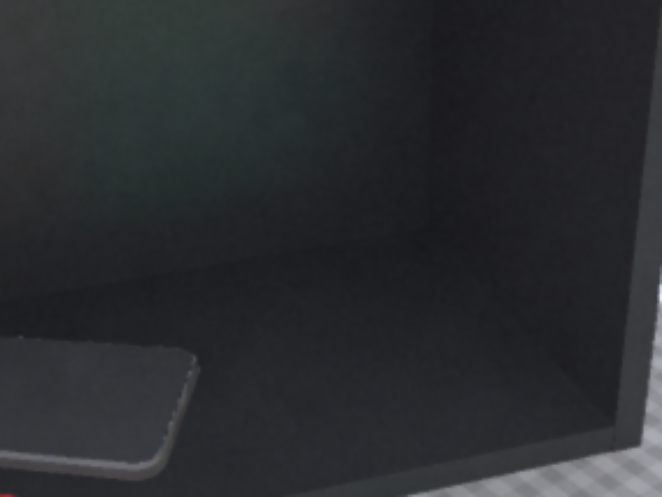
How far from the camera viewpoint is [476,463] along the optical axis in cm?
39.2

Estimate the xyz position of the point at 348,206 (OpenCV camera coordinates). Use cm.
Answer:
(0.9, -2.2, 52.6)

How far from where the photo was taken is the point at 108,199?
47.9cm

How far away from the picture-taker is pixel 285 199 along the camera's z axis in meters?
0.51

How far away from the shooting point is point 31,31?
0.43 m

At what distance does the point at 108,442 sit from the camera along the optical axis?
0.38m

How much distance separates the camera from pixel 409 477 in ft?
1.26

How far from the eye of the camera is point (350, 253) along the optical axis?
524 millimetres

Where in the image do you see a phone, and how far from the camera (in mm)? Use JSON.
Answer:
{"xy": [5, 402], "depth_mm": 402}

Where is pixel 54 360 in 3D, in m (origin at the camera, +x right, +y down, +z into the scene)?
(-0.122, 0.050, 0.428)

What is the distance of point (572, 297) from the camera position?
1.363 feet
